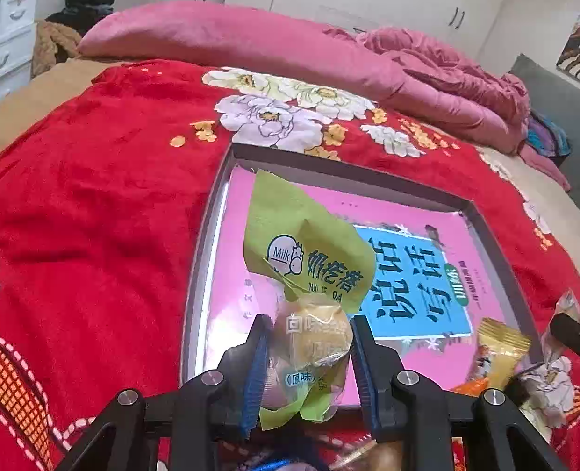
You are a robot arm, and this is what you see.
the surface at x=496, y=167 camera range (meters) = 0.514
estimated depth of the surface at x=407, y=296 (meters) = 0.229
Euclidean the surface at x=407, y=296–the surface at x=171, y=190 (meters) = 0.226
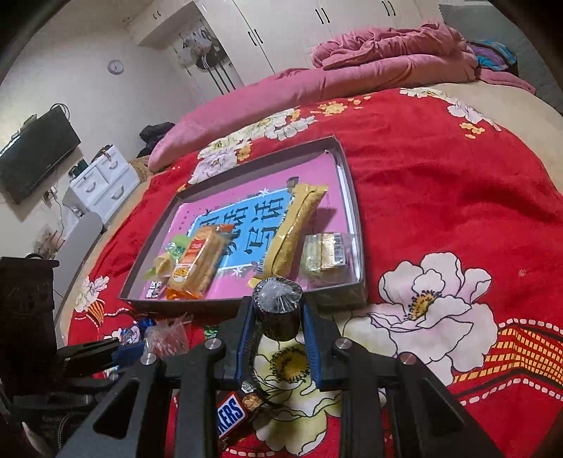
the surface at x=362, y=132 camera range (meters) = 0.277
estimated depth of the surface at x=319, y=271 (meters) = 0.150
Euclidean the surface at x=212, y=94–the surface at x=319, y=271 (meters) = 3.631
